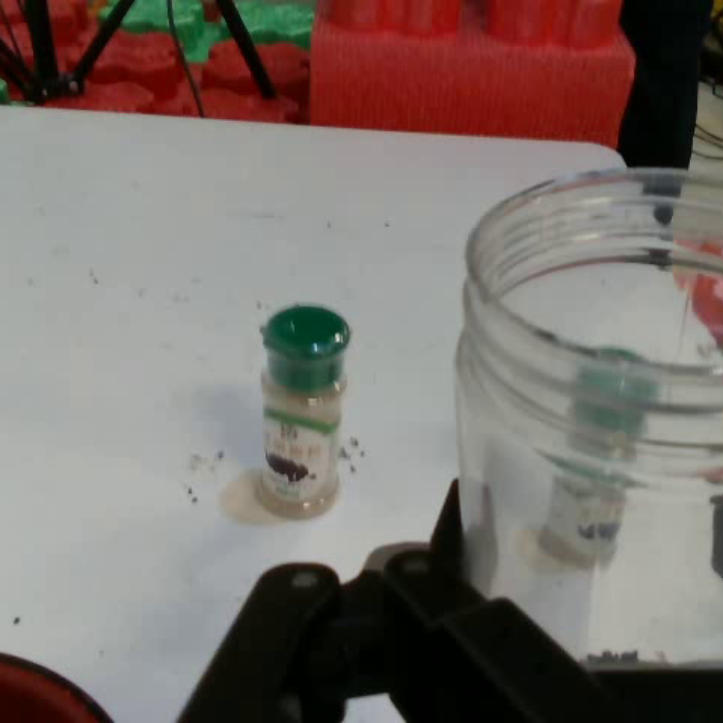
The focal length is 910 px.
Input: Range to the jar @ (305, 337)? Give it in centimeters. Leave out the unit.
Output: 38.4
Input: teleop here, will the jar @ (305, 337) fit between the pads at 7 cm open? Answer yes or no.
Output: Yes.
